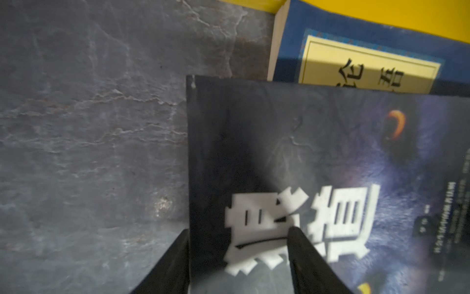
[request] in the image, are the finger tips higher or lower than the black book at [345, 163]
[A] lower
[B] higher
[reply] A
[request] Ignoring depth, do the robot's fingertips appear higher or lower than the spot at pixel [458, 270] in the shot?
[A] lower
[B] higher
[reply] B
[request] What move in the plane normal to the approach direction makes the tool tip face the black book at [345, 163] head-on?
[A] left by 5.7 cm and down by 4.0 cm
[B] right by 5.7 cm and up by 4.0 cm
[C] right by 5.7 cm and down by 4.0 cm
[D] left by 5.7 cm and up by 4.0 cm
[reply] B
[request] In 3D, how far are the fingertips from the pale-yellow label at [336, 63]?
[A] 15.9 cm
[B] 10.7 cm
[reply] B
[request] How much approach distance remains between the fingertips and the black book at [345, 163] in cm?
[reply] 1.2 cm
